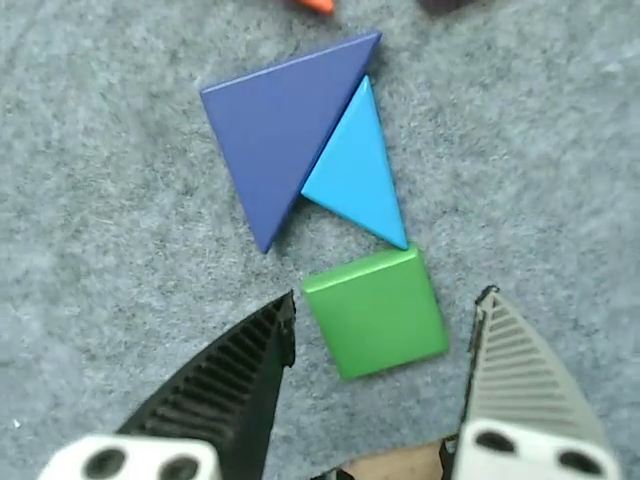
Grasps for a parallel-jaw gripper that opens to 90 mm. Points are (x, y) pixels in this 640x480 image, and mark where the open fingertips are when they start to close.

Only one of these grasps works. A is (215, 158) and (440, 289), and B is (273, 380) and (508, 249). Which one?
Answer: B

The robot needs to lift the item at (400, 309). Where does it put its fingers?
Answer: [[207, 249], [466, 202]]

